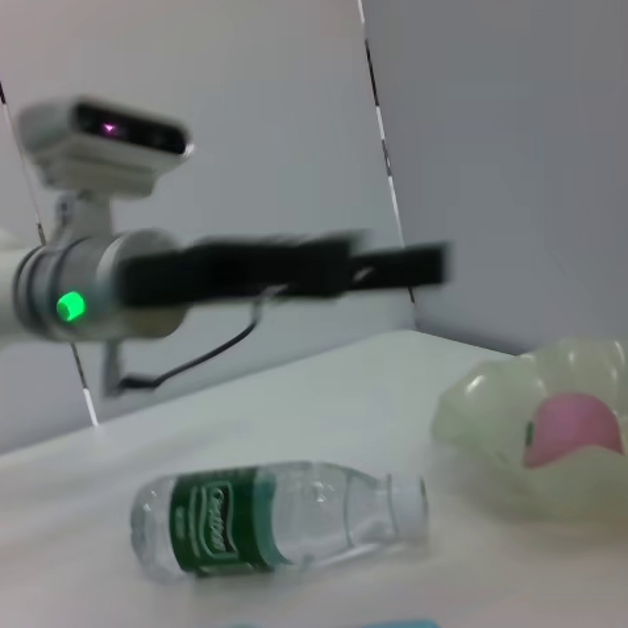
Operator: Please estimate the real-world length of the bottle seen at (258, 519), taking its longest visible dimension. I need it in m. Answer in JSON.
Robot: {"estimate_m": 0.178}
Operator: I'm about to grab the bottle seen at (258, 519). How wide is it (m)? Answer in JSON.
Robot: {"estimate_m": 0.059}
Operator: How far is the bottle seen at (258, 519) from where the picture was taken (m)? Answer in JSON.
Robot: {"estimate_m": 0.465}
